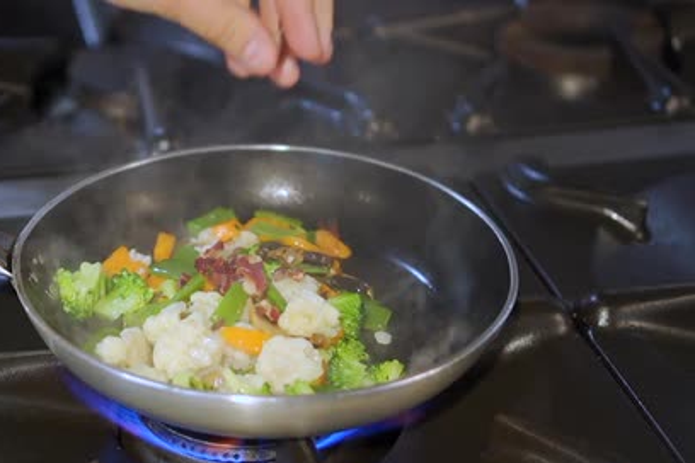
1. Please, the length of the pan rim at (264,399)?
26.9 cm.
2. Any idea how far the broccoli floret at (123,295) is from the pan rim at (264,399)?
18.9 cm.
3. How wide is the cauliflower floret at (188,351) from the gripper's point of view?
3.8 cm.
